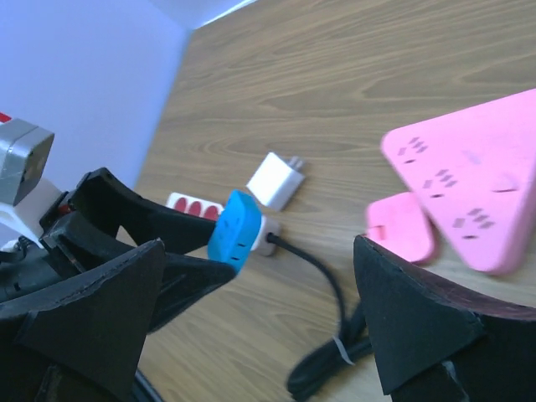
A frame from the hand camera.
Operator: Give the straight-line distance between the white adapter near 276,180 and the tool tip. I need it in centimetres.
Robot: 25.7 centimetres
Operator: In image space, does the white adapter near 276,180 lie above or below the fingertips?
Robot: above
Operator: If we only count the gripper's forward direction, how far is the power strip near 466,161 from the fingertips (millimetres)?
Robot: 106 millimetres
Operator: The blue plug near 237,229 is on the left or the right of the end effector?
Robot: left
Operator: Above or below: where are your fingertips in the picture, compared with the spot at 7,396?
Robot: above
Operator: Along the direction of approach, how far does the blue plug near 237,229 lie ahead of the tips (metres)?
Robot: 0.065 metres
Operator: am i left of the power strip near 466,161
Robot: yes
